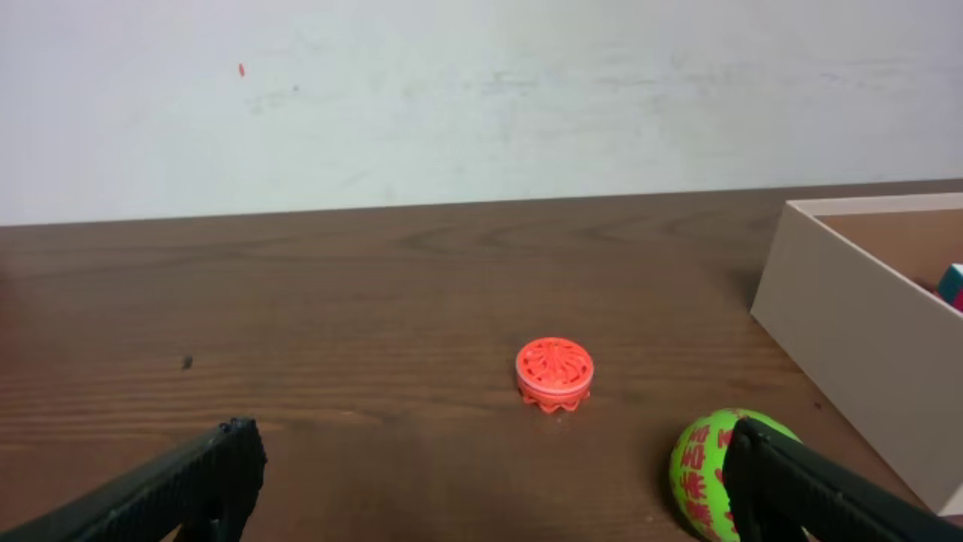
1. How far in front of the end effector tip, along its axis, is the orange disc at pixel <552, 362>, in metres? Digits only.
0.201
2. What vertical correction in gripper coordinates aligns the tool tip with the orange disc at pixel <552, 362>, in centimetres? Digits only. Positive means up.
-12.9
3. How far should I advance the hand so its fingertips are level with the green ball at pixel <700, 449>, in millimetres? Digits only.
101
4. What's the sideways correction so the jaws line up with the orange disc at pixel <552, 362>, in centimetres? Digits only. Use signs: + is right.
+4.5
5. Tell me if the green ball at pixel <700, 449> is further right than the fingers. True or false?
True.
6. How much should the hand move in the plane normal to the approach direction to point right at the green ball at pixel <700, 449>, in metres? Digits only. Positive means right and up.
+0.103, -0.106
